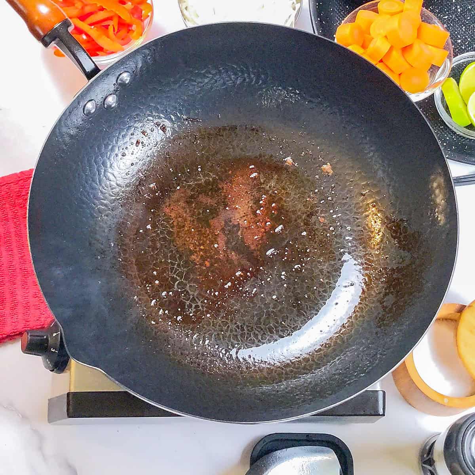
Along the camera's viewing axis, the wok interior at (245, 223) is 59.7 centimeters out.
In reality, the wok interior at (245, 223) is 33.1 centimeters wide.
Of the lime wedge at (455, 102) and the wok rim at (229, 420), the more remote from the camera is the lime wedge.
The estimated width of the wok rim at (229, 420) is 30.2 centimeters.
